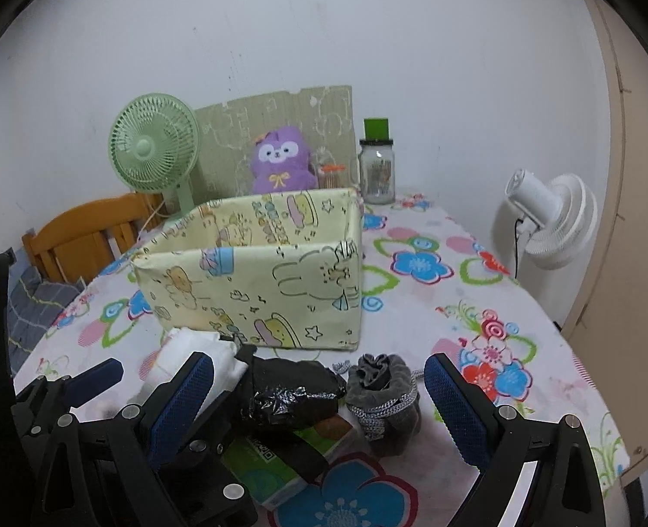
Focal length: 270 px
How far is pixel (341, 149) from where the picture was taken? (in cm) about 62.1 cm
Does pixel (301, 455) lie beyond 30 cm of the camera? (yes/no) no
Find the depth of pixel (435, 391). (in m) about 0.097 m
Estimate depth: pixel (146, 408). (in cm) about 6.2 cm
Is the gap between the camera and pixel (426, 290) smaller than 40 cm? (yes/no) yes
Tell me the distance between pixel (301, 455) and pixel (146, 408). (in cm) about 9.0 cm
